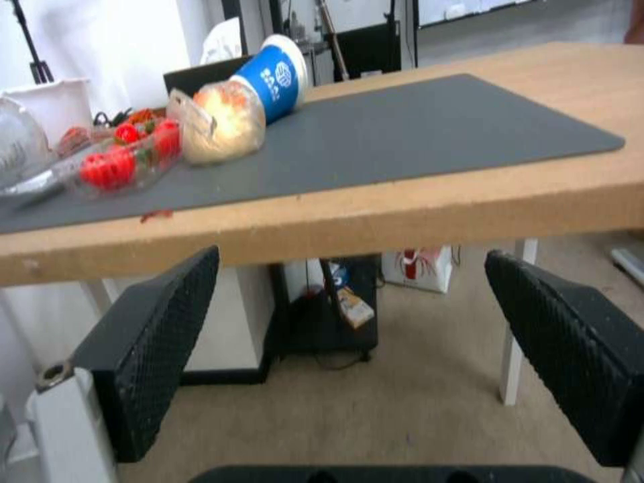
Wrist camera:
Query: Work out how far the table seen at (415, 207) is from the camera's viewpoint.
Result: 0.167m
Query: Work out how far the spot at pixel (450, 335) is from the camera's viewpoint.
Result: 1.168m
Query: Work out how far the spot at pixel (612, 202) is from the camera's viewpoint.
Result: 0.148m
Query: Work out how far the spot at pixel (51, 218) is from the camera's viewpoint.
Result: 0.283m
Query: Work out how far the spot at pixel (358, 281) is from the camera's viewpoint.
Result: 1.349m
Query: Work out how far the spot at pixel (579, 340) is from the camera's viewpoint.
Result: 0.078m
